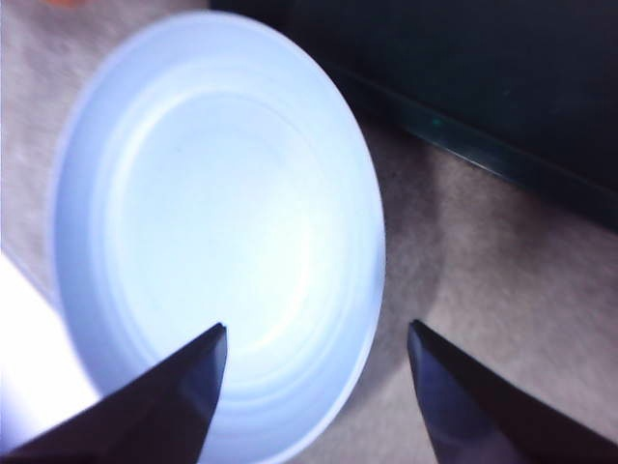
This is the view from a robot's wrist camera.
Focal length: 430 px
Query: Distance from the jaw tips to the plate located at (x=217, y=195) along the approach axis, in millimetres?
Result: 100
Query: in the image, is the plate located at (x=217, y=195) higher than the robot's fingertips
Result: yes
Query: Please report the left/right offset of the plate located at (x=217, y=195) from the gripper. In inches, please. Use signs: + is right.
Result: -1.9
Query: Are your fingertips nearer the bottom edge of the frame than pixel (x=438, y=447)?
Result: no
